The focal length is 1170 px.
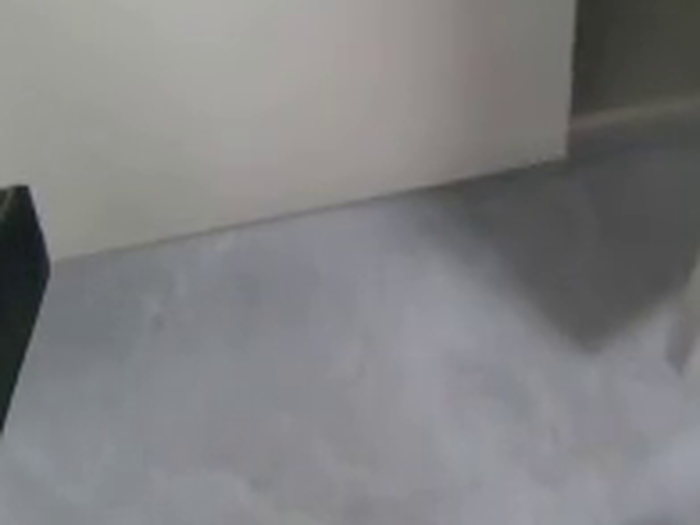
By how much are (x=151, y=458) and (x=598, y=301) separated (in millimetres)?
303

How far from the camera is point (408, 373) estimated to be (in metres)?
0.746

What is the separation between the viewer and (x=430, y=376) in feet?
2.440

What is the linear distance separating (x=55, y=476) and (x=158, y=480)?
0.228ft

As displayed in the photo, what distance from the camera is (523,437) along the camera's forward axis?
732 mm

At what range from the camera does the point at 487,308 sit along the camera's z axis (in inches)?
29.49

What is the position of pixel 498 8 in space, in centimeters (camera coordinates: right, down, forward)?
(7.1, -12.0, 55.3)

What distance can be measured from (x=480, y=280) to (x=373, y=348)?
8.2 centimetres

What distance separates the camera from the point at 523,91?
64.3 cm

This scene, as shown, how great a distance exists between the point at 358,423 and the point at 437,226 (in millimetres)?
137

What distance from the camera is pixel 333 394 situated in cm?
74.8

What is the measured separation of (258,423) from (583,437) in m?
0.206

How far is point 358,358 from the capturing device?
0.751 meters

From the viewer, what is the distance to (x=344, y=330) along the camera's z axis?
0.755 metres

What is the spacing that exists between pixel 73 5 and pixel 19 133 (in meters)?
0.121

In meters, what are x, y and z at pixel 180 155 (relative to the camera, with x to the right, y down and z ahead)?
(-0.092, -0.059, 0.646)

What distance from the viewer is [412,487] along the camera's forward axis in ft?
2.428

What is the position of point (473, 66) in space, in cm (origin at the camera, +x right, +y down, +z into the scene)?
(6.4, -10.1, 60.4)
